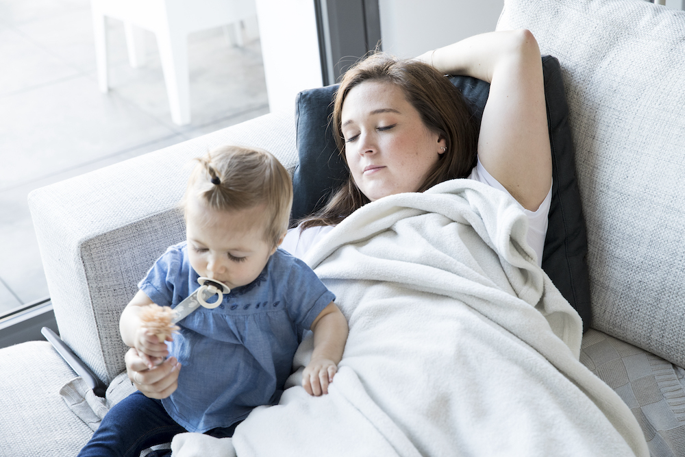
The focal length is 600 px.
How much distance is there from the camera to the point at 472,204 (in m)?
1.14

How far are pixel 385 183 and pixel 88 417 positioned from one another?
792 millimetres

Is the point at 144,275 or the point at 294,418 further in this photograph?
the point at 144,275

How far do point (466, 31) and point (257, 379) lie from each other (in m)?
1.51

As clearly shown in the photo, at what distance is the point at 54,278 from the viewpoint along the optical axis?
1365mm

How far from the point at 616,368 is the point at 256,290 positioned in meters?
0.73

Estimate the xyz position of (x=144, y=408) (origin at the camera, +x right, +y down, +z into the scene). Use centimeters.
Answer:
(-36, 33, 109)

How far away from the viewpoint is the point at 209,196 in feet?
2.96

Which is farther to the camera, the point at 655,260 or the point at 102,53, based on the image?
the point at 102,53

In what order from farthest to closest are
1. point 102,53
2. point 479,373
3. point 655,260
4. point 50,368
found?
point 102,53 > point 50,368 > point 655,260 > point 479,373

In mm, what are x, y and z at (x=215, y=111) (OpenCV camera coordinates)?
(-491, -452, 2332)

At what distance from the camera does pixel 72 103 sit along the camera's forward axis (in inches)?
81.4

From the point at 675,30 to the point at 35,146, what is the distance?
187 centimetres

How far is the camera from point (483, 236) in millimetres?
1113

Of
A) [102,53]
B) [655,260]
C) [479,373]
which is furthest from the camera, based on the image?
[102,53]

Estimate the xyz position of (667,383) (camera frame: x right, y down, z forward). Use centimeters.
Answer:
(62, 30, 116)

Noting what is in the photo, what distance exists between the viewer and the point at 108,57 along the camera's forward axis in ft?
6.81

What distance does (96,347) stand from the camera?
131 cm

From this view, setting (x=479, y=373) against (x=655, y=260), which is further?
(x=655, y=260)

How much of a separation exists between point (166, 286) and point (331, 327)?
0.30 meters

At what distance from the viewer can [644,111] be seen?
3.76 ft

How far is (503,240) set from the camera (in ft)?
3.42

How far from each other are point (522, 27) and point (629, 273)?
0.59 meters
